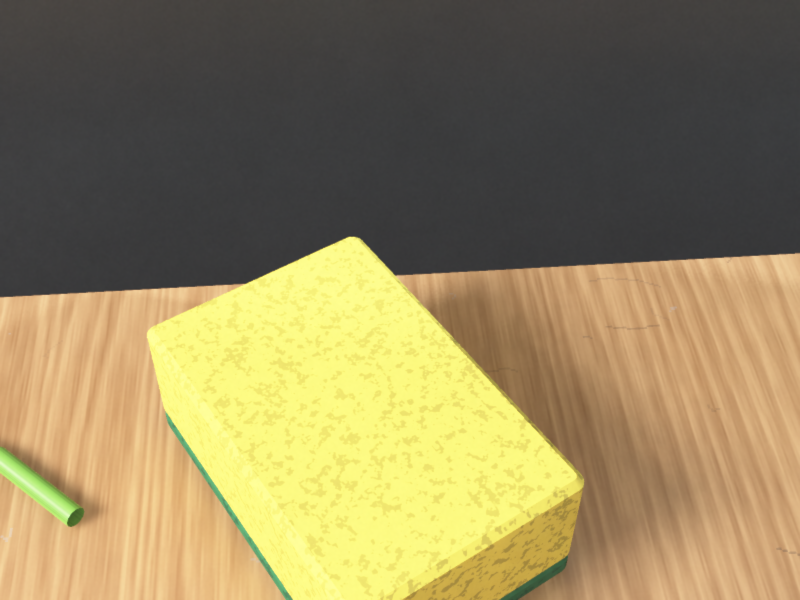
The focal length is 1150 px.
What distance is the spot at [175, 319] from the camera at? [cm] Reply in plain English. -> 30.4 cm from the camera.
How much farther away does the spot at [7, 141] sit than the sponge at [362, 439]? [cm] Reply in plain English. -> 15.1 cm behind.
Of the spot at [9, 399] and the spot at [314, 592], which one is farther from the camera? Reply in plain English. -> The spot at [9, 399] is deeper.
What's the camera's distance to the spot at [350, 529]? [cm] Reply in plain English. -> Its depth is about 26.1 cm.
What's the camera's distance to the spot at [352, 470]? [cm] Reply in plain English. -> Roughly 27.2 cm.
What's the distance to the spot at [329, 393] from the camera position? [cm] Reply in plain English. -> I'd say 28.7 cm.
